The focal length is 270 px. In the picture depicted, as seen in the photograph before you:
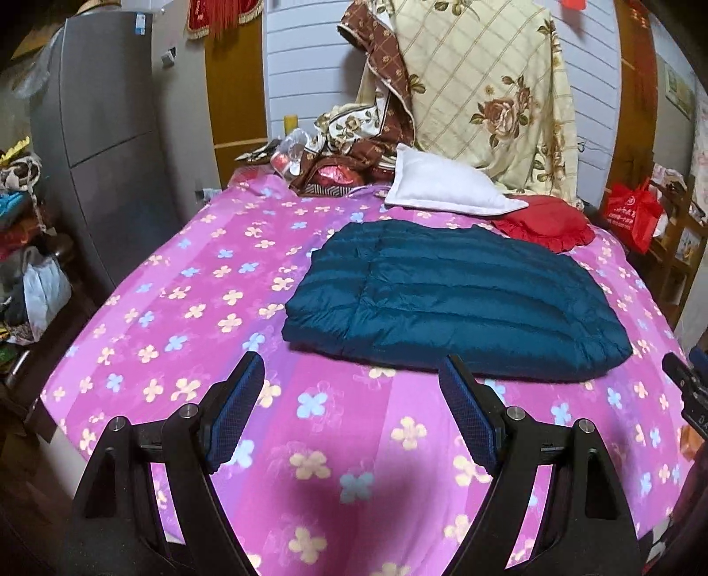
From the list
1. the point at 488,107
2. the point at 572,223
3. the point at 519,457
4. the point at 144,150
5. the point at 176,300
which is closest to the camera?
the point at 519,457

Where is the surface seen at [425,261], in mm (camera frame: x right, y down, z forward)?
(110, -42, 388)

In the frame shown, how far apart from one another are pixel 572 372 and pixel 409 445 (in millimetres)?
266

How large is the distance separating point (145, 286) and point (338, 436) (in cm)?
52.3

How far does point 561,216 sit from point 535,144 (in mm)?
427

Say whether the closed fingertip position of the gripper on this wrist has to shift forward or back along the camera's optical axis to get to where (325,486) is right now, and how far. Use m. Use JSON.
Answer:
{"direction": "forward", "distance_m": 0.101}

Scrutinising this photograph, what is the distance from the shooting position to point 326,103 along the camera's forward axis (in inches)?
40.18

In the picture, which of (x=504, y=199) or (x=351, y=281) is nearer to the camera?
(x=351, y=281)

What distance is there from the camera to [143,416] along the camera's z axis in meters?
0.267

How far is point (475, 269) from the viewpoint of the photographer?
0.370 m

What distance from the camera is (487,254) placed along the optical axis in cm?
39.4

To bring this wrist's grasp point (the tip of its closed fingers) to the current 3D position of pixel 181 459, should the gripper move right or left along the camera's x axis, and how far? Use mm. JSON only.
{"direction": "left", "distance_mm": 44}

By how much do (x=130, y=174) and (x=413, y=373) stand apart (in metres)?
1.374

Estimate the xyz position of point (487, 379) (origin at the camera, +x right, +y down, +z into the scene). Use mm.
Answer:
(189, 123, 329)

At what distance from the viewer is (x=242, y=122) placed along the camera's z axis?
1.087 metres

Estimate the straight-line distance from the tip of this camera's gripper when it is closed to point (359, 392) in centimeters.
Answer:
21.5

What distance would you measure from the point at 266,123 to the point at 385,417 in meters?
1.308

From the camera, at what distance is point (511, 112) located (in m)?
0.734

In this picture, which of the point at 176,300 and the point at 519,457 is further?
the point at 176,300

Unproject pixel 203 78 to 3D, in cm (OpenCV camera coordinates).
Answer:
(-77.9, -111.7, 95.1)

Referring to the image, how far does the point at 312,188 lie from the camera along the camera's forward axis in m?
0.943

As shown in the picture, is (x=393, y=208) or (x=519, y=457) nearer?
(x=519, y=457)

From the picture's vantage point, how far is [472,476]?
9.00 inches

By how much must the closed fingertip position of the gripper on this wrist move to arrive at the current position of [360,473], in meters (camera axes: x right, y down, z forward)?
(0.011, 0.161, 0.113)

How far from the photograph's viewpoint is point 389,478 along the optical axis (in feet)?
0.780

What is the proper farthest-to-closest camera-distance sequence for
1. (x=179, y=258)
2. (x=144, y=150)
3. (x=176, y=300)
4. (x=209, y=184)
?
(x=209, y=184), (x=144, y=150), (x=179, y=258), (x=176, y=300)

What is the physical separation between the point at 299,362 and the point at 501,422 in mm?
319
